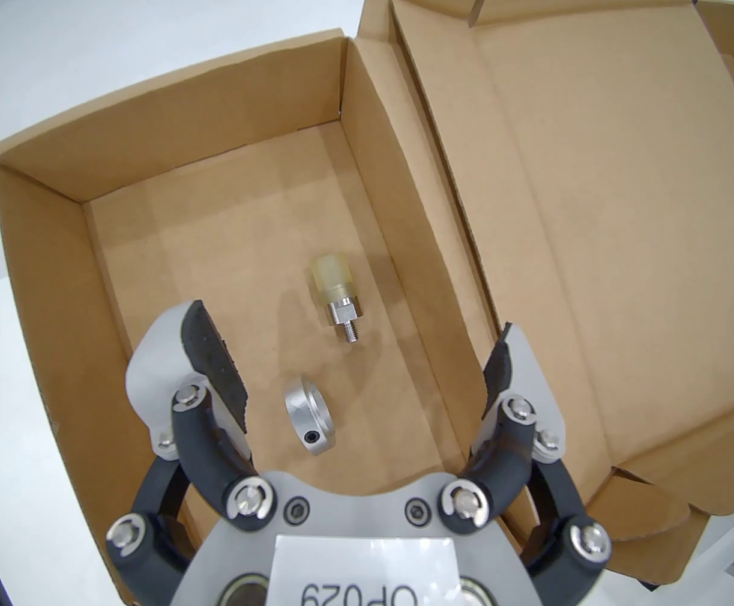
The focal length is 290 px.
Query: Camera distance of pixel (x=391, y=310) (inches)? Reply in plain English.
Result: Pixel (x=391, y=310) is at a depth of 8.3 inches.
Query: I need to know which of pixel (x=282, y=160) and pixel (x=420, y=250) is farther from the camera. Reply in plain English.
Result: In terms of distance to the camera, between pixel (x=282, y=160) and pixel (x=420, y=250) the larger belongs to pixel (x=282, y=160).
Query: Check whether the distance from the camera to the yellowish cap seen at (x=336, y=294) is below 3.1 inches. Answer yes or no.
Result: No.
